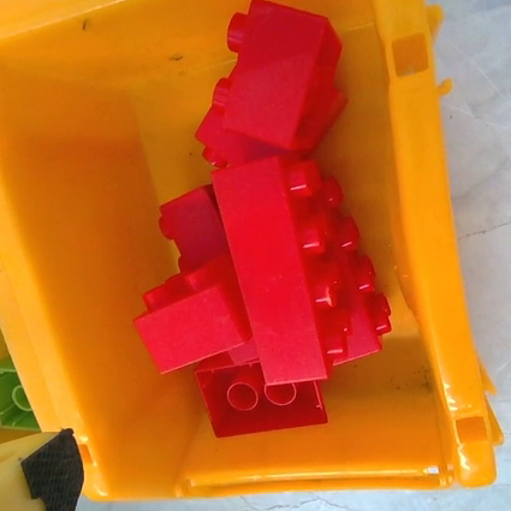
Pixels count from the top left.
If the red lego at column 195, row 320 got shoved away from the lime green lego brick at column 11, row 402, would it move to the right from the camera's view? Yes.
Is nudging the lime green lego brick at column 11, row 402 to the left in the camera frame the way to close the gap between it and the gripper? No.
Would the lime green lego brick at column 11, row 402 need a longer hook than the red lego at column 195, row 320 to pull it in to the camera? Yes.
